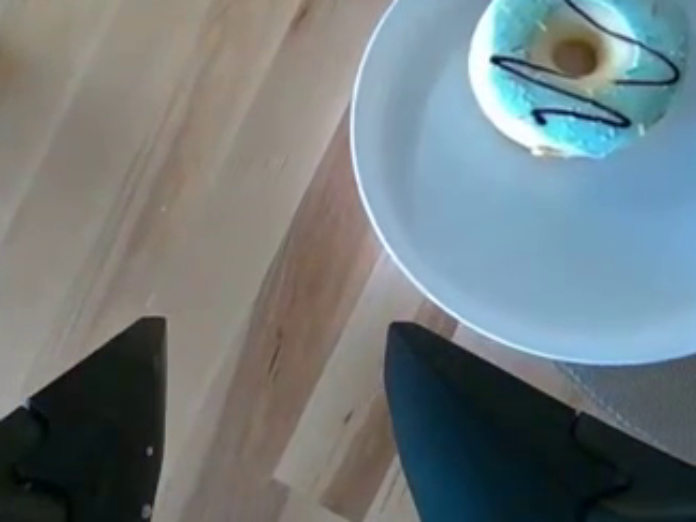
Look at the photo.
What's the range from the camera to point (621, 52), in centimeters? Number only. 29.4
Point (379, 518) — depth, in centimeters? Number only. 31.3
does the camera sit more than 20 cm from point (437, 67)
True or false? True
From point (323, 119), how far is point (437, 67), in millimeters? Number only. 57
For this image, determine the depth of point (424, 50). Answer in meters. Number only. 0.323
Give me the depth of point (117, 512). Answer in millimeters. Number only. 72
